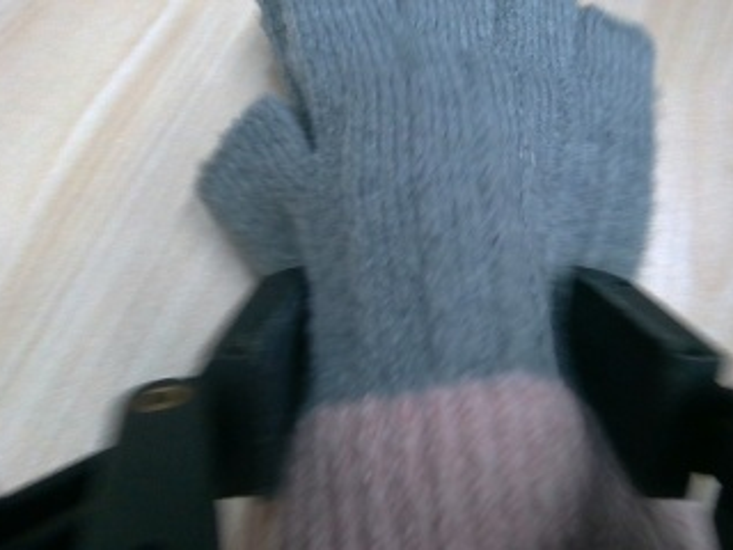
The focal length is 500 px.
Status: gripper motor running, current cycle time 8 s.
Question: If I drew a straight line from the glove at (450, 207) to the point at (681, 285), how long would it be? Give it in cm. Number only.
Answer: 7.6

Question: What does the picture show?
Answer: A blurry close-up shows a gray and pink knit glove between black gripper fingers over a light wood-grain surface.

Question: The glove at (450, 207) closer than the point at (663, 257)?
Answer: Yep

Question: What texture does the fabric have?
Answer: Ribbed knit

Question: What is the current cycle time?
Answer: The current cycle time is 8 s.

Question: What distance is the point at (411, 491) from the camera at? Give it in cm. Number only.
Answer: 7.2

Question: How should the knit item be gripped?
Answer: Gently, without snagging the knit

